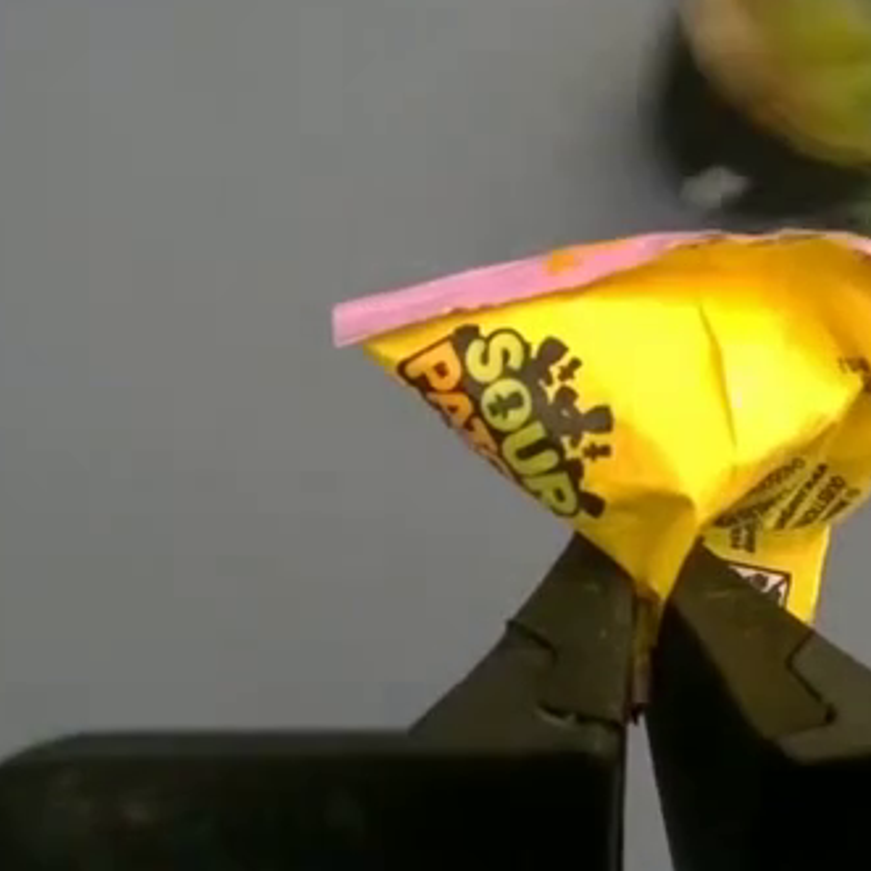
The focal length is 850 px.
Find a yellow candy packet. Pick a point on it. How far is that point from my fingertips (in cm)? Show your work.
Where the fingertips would meet: at (640, 547), depth ≈ 10.9 cm
Yellow candy packet: at (696, 380), depth ≈ 9.2 cm
Ahead = object depth - fingertip depth = 9.2 - 10.9 = -1.7 cm
Right of the fingertips ≈ 0.4 cm
Down from the fingertips ≈ -2.1 cm
Straight-line distance = √(ahead² + right² + down²) = √((-1.7)² + 0.4² + (-2.1)²) = 2.7 cm
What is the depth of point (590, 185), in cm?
29.5
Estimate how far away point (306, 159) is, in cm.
25.4
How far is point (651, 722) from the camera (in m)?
0.09
